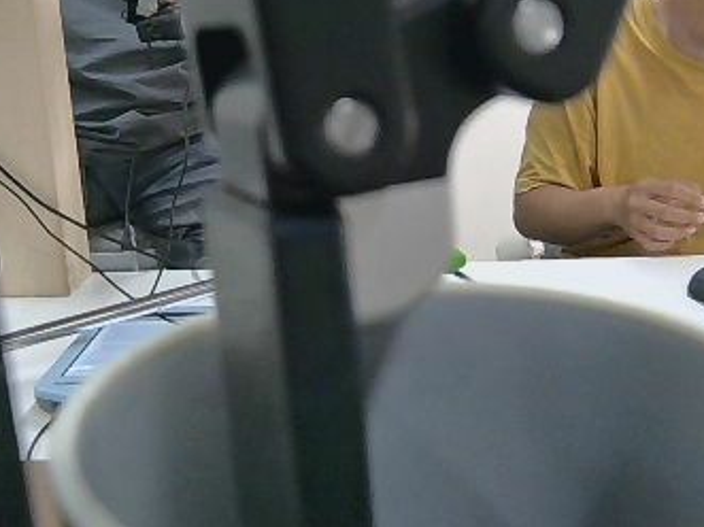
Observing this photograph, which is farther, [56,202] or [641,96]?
[641,96]

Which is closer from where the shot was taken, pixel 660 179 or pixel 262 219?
pixel 262 219

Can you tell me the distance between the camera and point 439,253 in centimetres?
10.4

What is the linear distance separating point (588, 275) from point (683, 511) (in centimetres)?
112.7

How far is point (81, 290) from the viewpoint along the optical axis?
4.112 ft

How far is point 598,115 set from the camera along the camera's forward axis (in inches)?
52.34

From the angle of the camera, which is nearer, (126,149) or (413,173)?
(413,173)

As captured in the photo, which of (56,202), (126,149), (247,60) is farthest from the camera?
(126,149)

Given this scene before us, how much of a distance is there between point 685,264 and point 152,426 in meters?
1.21

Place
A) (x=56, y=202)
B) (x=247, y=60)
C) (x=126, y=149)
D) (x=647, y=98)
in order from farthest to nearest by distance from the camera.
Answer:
(x=126, y=149)
(x=647, y=98)
(x=56, y=202)
(x=247, y=60)

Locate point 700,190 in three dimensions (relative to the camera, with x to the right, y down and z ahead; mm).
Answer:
(466, -99, 1317)

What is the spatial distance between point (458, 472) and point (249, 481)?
0.182ft

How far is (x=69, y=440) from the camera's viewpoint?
0.369 ft

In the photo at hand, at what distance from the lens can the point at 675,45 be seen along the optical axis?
1.28 m

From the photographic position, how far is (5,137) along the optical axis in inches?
46.59

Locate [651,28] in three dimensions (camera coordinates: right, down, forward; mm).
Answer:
(395, -310, 1288)

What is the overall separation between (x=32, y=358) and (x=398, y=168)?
3.301ft

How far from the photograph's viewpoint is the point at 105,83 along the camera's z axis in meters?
1.53

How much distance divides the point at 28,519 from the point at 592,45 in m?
0.07

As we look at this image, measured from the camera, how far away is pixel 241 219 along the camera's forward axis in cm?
9.6

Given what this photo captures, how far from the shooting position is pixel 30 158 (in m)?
1.19

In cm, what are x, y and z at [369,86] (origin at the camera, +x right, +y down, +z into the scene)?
(0.2, -1.6, 9.0)

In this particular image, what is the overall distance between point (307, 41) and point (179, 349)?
0.06 metres
